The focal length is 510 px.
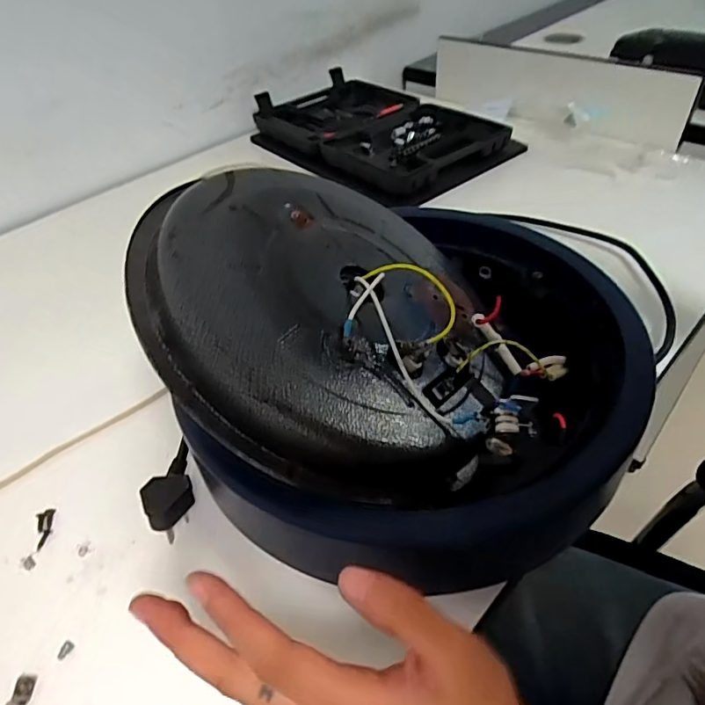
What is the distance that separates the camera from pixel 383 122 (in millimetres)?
743

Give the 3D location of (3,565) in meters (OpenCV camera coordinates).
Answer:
(-0.225, 0.138, 0.331)

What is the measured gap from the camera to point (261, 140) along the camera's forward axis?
31.26 inches

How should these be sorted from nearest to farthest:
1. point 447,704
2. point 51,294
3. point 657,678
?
point 447,704 → point 657,678 → point 51,294

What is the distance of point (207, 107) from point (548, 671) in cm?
82.3

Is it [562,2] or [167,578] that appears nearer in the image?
[167,578]

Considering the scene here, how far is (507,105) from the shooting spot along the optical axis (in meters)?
0.80

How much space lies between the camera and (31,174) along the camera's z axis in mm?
734

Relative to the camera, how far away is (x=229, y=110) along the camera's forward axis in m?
0.80

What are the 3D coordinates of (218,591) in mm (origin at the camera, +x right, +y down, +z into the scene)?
(-48, 85, 183)

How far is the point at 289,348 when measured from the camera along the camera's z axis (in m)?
0.26

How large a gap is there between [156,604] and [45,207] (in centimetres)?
75.4

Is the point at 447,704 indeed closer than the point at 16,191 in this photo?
Yes

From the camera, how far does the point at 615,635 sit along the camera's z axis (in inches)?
17.40

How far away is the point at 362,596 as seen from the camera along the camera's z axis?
19.6 centimetres

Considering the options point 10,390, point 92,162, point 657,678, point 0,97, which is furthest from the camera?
point 92,162

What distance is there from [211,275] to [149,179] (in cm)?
55.2

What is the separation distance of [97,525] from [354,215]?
27.9 cm

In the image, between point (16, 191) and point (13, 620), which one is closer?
point (13, 620)

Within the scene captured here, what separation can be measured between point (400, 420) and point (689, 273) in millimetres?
569

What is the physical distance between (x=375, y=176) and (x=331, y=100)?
295 millimetres

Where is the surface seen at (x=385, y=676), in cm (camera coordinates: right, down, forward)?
(1.2, 12.1, 19.2)

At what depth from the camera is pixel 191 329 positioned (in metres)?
0.24
